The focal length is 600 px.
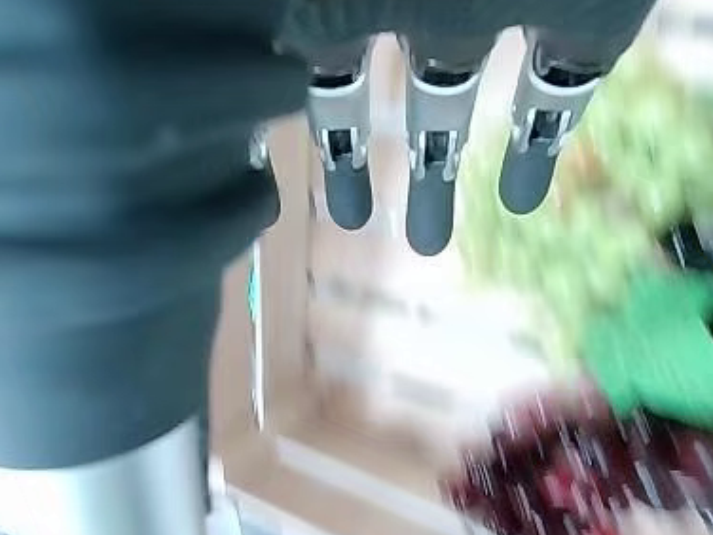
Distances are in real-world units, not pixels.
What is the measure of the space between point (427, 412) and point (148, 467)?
14.17 inches

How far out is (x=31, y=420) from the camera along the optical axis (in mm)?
58

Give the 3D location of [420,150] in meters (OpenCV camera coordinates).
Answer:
(0.017, -0.030, 0.164)

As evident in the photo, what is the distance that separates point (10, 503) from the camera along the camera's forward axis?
63 millimetres

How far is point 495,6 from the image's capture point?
8.5 centimetres

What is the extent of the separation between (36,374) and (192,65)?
3.2cm

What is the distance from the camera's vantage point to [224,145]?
5.9cm

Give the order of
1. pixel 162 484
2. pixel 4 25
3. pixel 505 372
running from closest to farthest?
pixel 4 25
pixel 162 484
pixel 505 372

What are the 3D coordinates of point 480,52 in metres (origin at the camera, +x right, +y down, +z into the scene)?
(0.025, -0.042, 0.127)

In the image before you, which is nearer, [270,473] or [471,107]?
[471,107]

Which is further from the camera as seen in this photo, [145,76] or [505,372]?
[505,372]

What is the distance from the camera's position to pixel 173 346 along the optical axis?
0.06m

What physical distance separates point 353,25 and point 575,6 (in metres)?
0.03

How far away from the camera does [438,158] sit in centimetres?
16.6

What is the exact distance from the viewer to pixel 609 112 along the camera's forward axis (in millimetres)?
288

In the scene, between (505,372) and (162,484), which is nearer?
(162,484)

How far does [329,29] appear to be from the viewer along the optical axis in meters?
0.09

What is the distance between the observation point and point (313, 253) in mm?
416

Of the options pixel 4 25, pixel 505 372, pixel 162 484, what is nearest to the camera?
pixel 4 25

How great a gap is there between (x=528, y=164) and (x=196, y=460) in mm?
127

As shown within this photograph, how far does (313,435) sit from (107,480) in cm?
38.8

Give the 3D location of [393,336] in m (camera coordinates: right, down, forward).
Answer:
(0.025, 0.047, 0.404)
